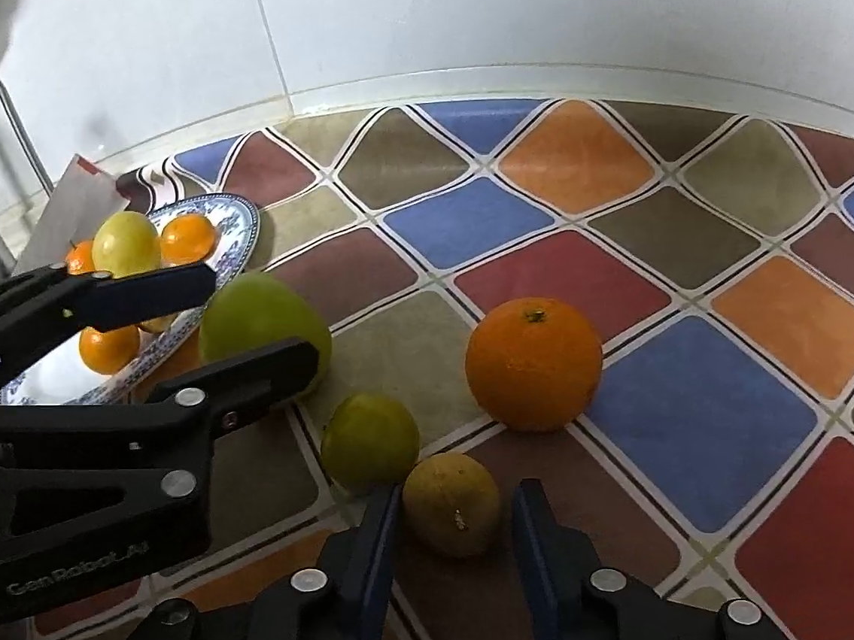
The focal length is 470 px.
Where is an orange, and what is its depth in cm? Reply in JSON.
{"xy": [535, 357], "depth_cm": 12.7}
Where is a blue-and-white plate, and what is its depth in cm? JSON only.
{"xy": [59, 377], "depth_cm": 20.1}
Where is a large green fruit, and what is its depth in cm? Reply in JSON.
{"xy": [255, 310], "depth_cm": 14.0}
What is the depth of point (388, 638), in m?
0.109
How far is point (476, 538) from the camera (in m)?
0.112
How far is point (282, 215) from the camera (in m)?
0.272
